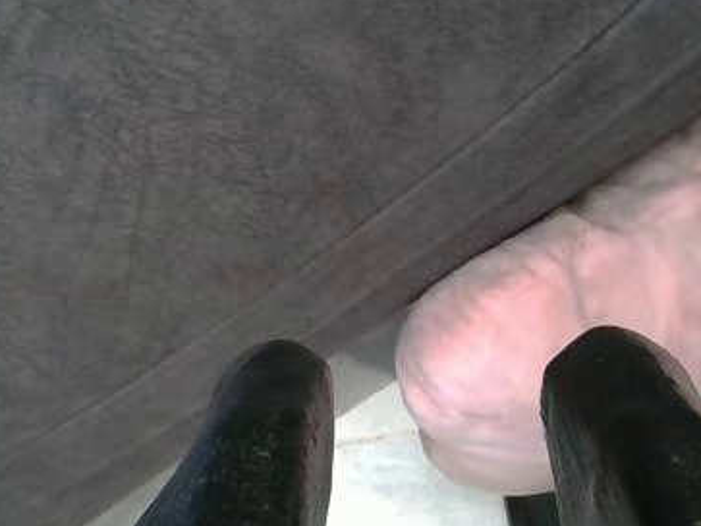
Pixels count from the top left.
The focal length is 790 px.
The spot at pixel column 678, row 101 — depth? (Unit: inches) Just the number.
11.2
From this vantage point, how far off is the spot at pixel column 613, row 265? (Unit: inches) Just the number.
14.3
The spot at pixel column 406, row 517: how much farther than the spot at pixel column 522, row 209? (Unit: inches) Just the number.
14.1
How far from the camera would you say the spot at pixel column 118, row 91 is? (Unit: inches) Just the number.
10.2
